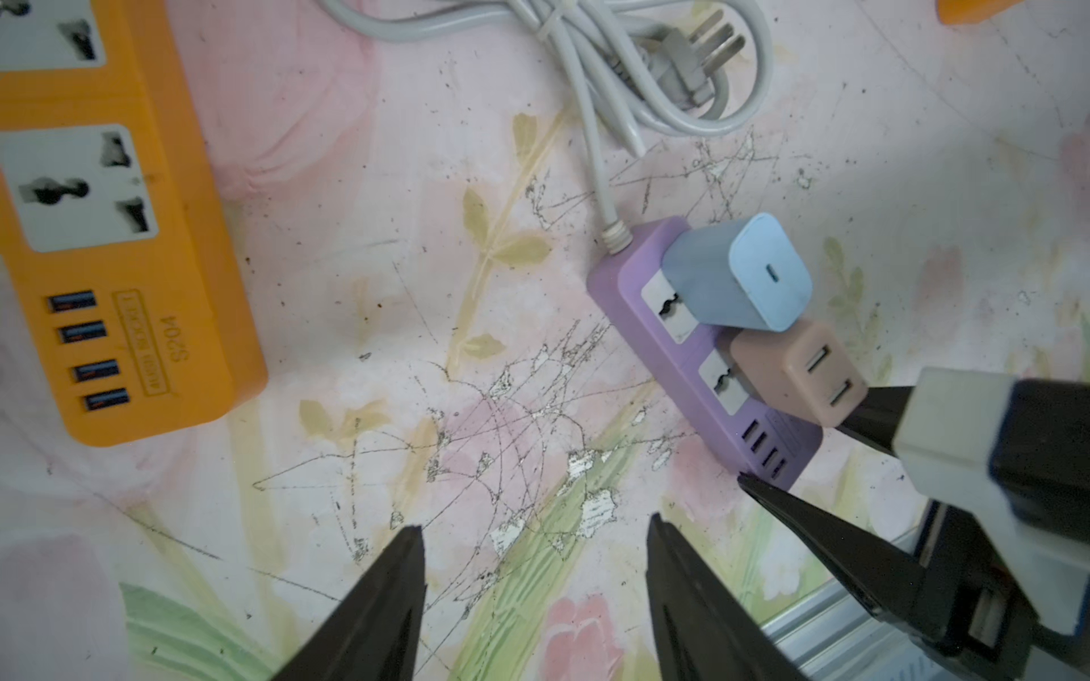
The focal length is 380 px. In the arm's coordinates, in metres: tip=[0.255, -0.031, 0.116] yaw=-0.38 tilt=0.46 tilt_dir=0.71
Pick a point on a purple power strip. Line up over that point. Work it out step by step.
Purple power strip: pixel (722, 427)
Going straight down, the gripper lands at: (492, 422)
Gap right in the image ≈ 0.118 m
Gap up in the image ≈ -0.005 m
Image right, in the arm's axes = (cos(yaw), sin(yaw)) = (cos(-0.38), sin(-0.38)) = (0.929, -0.371)
Image up, in the arm's axes = (-sin(yaw), cos(yaw)) = (0.371, 0.929)
Move = gap right × image right + gap up × image up = 0.118 × (0.929, -0.371) + (-0.005) × (0.371, 0.929) = (0.108, -0.048) m
Target = tip + move = (0.255, -0.031) + (0.108, -0.048) = (0.363, -0.079) m
Length of the move = √(0.108² + (-0.048)²) = 0.118 m
Lined up to begin with (within 0.02 m)? 0.118 ≥ 0.02, so no
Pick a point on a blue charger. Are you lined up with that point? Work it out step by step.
Blue charger: pixel (737, 277)
Going straight down, the gripper lands at: (492, 422)
Gap right in the image ≈ 0.088 m
Gap up in the image ≈ 0.065 m
Image right, in the arm's axes = (cos(yaw), sin(yaw)) = (cos(-0.38), sin(-0.38)) = (0.929, -0.371)
Image up, in the arm's axes = (-sin(yaw), cos(yaw)) = (0.371, 0.929)
Move = gap right × image right + gap up × image up = 0.088 × (0.929, -0.371) + 0.065 × (0.371, 0.929) = (0.106, 0.028) m
Target = tip + move = (0.255, -0.031) + (0.106, 0.028) = (0.361, -0.003) m
Length of the move = √(0.106² + 0.028²) = 0.110 m
Lined up (within 0.02 m)? 0.110 ≥ 0.02, so no
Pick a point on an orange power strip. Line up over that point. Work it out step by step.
Orange power strip: pixel (118, 235)
Going straight down, the gripper lands at: (492, 422)
Gap right in the image ≈ -0.126 m
Gap up in the image ≈ 0.078 m
Image right, in the arm's axes = (cos(yaw), sin(yaw)) = (cos(-0.38), sin(-0.38)) = (0.929, -0.371)
Image up, in the arm's axes = (-sin(yaw), cos(yaw)) = (0.371, 0.929)
Move = gap right × image right + gap up × image up = -0.126 × (0.929, -0.371) + 0.078 × (0.371, 0.929) = (-0.088, 0.119) m
Target = tip + move = (0.255, -0.031) + (-0.088, 0.119) = (0.167, 0.088) m
Length of the move = √((-0.088)² + 0.119²) = 0.148 m
Lined up to begin with (within 0.02 m)? 0.148 ≥ 0.02, so no
